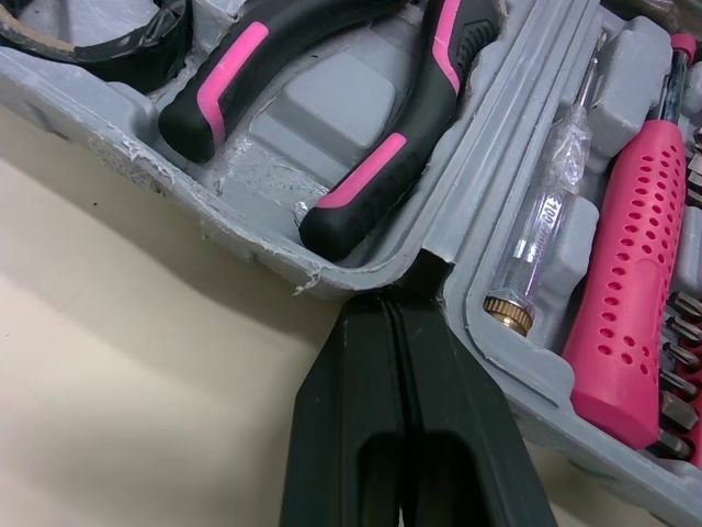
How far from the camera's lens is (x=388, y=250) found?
8.8cm

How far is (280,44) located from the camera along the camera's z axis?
0.332ft

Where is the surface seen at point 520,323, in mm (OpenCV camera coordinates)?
(36, 13, 91)

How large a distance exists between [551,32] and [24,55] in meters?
0.134

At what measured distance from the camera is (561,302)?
0.341ft

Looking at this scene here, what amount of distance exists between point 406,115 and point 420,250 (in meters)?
0.035

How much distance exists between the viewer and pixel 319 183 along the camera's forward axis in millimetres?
100

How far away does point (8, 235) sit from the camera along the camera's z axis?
0.083 metres

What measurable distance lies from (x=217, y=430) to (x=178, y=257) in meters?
0.036

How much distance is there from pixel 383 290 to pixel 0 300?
0.239 ft

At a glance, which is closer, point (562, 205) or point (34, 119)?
point (34, 119)

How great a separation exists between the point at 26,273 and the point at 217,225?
0.041 m

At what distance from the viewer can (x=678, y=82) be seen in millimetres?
145

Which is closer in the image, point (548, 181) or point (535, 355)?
point (535, 355)

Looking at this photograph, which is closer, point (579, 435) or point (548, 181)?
point (579, 435)

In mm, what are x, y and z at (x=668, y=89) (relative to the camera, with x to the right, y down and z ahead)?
(105, -58, 142)

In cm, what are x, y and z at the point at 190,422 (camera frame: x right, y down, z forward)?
(-3.1, 3.0, 8.2)

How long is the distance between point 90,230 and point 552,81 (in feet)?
0.402

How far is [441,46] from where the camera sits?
4.37 inches

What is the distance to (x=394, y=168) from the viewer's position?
9.4 cm

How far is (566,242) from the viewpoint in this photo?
108 mm
